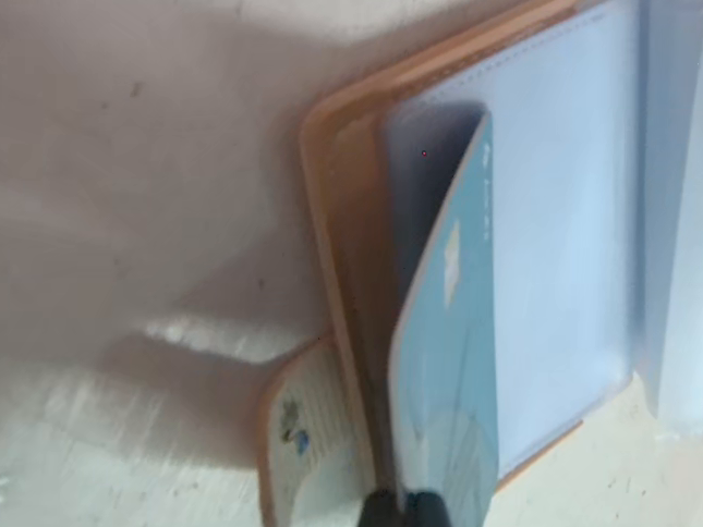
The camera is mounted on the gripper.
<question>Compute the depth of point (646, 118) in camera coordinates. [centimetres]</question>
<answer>13.7 centimetres.</answer>
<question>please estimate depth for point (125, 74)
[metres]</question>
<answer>Maybe 0.090 metres.</answer>
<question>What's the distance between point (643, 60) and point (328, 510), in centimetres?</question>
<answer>They're about 9.8 centimetres apart.</answer>
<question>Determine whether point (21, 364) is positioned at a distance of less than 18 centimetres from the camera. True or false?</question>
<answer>True.</answer>
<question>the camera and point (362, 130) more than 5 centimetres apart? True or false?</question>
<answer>True.</answer>
